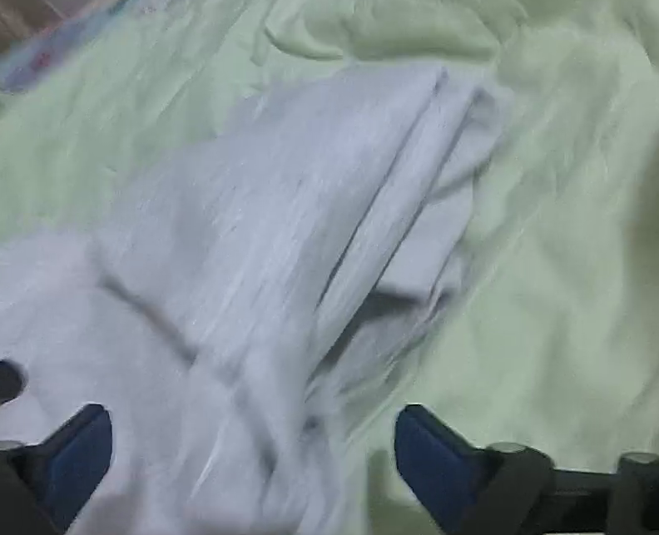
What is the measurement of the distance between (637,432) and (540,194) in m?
0.104

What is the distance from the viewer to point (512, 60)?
0.289 meters

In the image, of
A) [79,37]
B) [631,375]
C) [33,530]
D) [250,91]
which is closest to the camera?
[33,530]

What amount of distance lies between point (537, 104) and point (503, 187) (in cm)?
5.0

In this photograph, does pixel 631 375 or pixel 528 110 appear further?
pixel 528 110

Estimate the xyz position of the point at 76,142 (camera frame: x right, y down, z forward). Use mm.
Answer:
(-187, -95, 430)

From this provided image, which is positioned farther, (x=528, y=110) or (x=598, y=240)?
(x=528, y=110)

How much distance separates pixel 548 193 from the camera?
0.771 feet

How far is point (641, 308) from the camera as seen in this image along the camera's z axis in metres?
0.191

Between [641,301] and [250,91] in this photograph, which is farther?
[250,91]

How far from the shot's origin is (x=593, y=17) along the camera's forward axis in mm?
264

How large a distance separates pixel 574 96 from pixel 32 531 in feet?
0.868

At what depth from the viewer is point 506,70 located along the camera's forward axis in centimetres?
28.7

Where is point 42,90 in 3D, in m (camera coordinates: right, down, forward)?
(-0.231, -0.146, 0.451)

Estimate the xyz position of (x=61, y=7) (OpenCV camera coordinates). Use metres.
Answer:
(-0.713, -0.720, 1.474)

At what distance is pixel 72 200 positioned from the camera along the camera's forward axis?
404 mm

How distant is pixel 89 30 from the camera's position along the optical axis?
2.204ft

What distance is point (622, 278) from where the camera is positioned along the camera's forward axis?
0.656 ft

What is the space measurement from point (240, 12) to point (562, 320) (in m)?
0.315

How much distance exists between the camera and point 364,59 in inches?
13.35

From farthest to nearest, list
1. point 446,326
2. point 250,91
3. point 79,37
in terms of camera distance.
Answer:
point 79,37 > point 250,91 > point 446,326

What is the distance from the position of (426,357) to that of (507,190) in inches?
3.05

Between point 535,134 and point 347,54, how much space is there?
134mm
